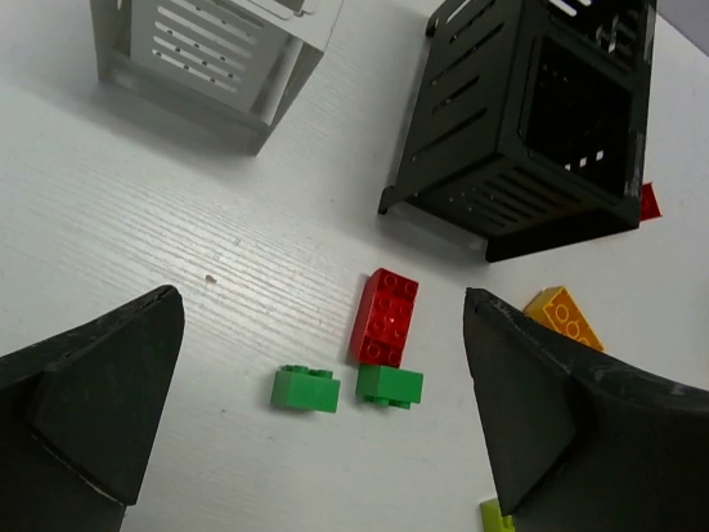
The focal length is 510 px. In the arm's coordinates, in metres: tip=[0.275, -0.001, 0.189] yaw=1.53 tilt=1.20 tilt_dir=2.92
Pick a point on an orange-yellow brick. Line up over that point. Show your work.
Orange-yellow brick: at (552, 308)
Where the gripper would land: (205, 341)
Offset right in the picture: about 0.261 m
Offset up in the picture: about 0.034 m
Picture right, in the arm's axes = (cos(yaw), sin(yaw)) = (cos(1.53), sin(1.53)) = (0.041, 0.999)
Picture up, in the arm's axes = (-sin(yaw), cos(yaw)) = (-0.999, 0.041)
Move = offset right * picture right + offset up * picture up = 0.261 * (0.041, 0.999) + 0.034 * (-0.999, 0.041) = (-0.023, 0.262) m
New position = tip + move = (0.275, -0.001) + (-0.023, 0.262) = (0.252, 0.261) m
Length of the move = sqrt((-0.023)^2 + 0.262^2) = 0.263 m
Lined up before the move (within 0.02 m)? 0.263 >= 0.02, so no
